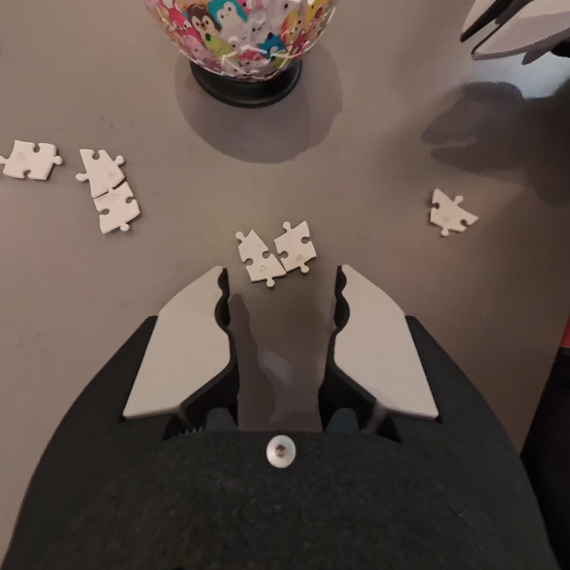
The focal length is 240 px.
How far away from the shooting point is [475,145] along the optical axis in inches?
8.03

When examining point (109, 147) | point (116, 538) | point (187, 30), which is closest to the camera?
point (116, 538)

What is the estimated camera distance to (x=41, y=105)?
178 mm

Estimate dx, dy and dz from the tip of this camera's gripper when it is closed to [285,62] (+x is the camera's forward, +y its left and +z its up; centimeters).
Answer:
(0.9, -0.1, 13.2)

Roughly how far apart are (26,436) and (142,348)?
15.2cm

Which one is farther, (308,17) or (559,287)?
(559,287)

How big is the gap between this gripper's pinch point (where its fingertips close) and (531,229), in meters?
0.21

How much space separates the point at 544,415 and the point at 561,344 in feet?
0.18

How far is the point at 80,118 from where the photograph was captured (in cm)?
17.9

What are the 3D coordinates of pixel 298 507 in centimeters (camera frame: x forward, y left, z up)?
(4.2, -0.2, -3.9)

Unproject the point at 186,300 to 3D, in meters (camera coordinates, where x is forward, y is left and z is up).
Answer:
(0.098, 0.040, -0.006)

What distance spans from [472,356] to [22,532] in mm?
229

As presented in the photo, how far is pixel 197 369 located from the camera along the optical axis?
0.07 m

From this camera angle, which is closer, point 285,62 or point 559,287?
point 285,62

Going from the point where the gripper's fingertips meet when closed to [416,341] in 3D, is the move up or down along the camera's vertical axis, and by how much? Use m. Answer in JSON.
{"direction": "down", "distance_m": 0.028}

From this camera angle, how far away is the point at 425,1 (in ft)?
0.73

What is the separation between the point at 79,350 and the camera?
15.7cm

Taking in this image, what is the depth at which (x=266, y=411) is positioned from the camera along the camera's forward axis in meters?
0.16

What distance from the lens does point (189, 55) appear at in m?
0.15

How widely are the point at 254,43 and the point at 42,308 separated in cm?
20.9

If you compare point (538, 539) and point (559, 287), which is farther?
point (559, 287)

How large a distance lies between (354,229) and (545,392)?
0.611 feet

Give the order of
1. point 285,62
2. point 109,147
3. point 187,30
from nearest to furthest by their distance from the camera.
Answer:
point 187,30
point 285,62
point 109,147

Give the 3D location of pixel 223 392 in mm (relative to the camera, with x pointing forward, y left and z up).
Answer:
(70, 18, -32)

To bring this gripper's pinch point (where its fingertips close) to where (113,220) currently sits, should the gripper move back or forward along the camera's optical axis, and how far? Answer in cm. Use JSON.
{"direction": "forward", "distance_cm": 2.4}

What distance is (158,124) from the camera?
0.18 m

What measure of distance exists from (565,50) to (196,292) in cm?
33.2
